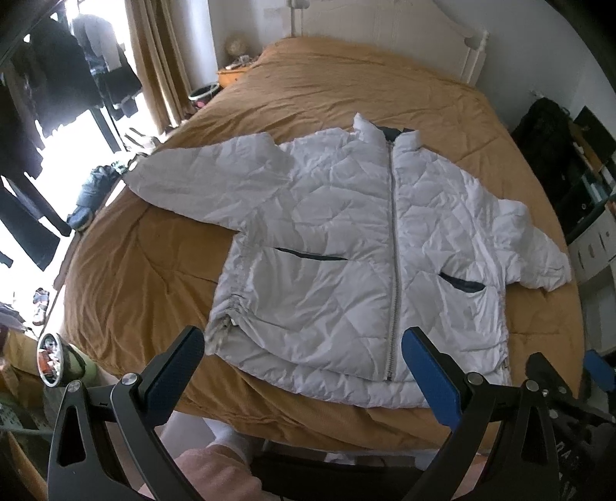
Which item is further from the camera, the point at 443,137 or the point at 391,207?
the point at 443,137

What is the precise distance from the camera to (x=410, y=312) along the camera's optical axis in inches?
14.73

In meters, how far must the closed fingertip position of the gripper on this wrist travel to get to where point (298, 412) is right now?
0.260

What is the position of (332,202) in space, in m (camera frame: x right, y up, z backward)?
(0.063, 0.119, -0.503)

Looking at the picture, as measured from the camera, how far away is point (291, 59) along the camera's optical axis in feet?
3.944

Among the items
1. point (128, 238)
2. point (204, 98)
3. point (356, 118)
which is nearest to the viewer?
point (128, 238)

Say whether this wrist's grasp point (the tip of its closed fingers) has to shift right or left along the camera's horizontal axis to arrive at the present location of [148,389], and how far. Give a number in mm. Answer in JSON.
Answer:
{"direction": "left", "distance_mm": 54}

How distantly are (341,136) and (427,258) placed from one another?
41.4cm

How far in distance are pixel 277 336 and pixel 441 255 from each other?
1.213ft

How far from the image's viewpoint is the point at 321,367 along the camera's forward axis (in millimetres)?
316

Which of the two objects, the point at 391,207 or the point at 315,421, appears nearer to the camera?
the point at 315,421

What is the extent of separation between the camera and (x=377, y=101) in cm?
91.2

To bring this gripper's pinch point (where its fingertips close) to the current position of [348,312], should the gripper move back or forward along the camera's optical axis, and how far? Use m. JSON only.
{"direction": "forward", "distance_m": 0.239}

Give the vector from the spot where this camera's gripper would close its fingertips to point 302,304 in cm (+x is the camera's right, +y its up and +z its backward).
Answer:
(0.0, -4.1, -24.6)

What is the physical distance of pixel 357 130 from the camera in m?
0.633

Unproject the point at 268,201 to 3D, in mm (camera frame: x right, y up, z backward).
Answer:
(-71, 116, -478)

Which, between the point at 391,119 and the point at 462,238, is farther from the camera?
the point at 391,119

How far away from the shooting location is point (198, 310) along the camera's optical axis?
0.374 metres

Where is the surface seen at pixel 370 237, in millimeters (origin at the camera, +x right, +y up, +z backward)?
(136, 40, -464)

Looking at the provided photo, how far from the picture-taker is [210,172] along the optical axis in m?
0.533

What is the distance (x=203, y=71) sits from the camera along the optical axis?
5.124 feet

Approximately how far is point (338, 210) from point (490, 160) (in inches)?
34.99

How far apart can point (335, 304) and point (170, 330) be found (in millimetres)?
291

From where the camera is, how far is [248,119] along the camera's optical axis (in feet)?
2.292

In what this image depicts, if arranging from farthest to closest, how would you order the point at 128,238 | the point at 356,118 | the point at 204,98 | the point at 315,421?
1. the point at 204,98
2. the point at 356,118
3. the point at 128,238
4. the point at 315,421

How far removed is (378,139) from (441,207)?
261mm

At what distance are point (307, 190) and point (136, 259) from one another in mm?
409
